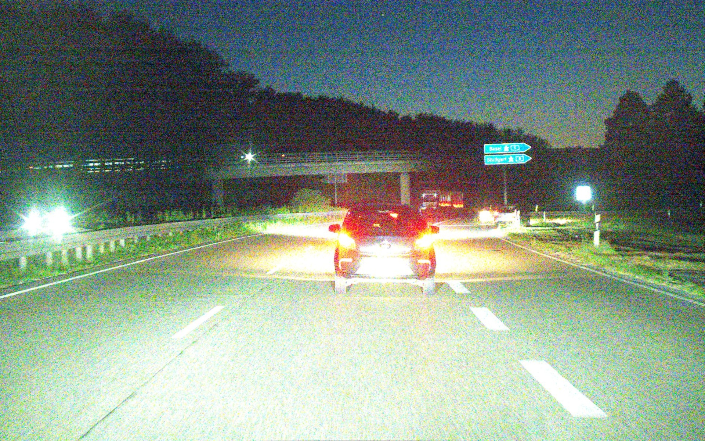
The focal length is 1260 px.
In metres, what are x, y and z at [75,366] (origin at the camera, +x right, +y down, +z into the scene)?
(-2.50, 1.36, 11.45)

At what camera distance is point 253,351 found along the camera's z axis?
12758 millimetres

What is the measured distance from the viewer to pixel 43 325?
595 inches

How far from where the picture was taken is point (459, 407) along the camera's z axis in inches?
373

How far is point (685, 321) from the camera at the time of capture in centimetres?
1627

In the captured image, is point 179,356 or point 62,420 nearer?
point 62,420

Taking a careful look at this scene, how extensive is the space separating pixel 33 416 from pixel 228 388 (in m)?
1.85

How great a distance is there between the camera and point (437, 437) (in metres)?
8.22

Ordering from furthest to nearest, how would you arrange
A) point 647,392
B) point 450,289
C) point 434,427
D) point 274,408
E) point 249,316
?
point 450,289 → point 249,316 → point 647,392 → point 274,408 → point 434,427

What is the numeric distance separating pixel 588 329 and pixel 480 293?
5.96m

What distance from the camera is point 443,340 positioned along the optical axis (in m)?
14.1

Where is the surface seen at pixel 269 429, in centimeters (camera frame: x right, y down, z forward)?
(-54, 143, 849)

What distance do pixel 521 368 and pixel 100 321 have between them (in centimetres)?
604

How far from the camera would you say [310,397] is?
9.81 meters

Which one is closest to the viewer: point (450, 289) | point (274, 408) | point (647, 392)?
point (274, 408)

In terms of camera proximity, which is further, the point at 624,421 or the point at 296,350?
the point at 296,350

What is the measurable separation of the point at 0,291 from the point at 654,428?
14.0m

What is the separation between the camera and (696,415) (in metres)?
9.12

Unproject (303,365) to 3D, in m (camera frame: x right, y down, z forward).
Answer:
(-0.44, 1.38, 11.64)

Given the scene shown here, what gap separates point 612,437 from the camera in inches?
329

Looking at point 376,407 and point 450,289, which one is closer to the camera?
point 376,407

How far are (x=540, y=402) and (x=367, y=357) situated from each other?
2.93 meters

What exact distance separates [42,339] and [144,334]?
1162 millimetres
